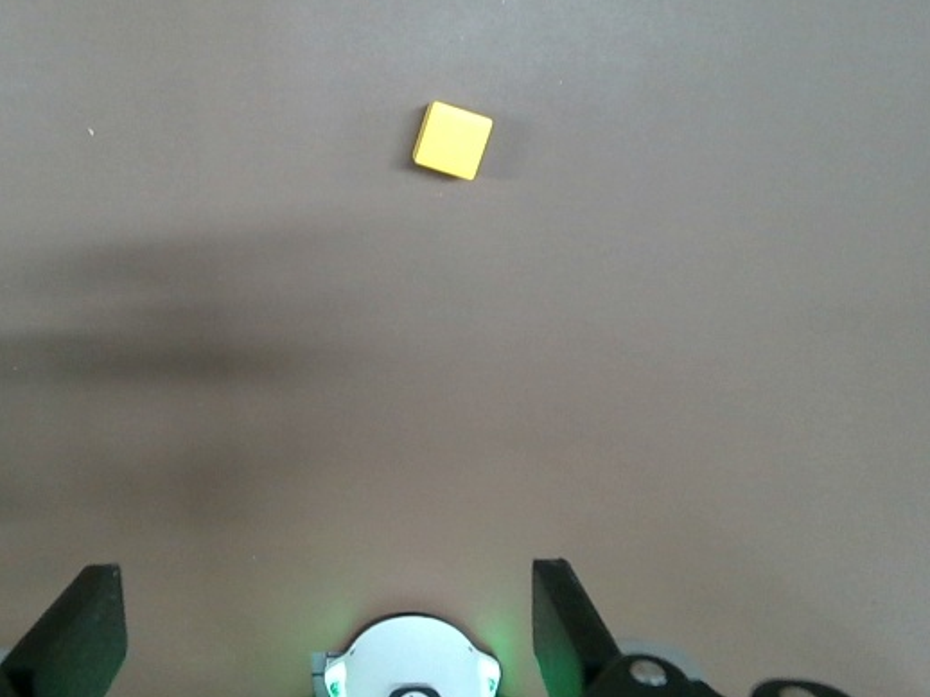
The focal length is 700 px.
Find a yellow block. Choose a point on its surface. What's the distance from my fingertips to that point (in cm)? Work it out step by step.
Where the fingertips would meet: pixel (328, 572), depth ~ 16.4 cm
Yellow block: pixel (455, 135), depth ~ 56.3 cm
Ahead = object depth - fingertip depth = 56.3 - 16.4 = 39.9 cm
Right of the fingertips ~ 7.6 cm
Down from the fingertips ~ -20.8 cm
Total distance = sqrt(ahead**2 + right**2 + down**2) = sqrt(39.9**2 + 7.6**2 + (-20.8)**2) = 45.6 cm
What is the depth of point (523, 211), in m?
0.61
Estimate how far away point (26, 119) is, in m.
0.59
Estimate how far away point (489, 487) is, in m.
0.70
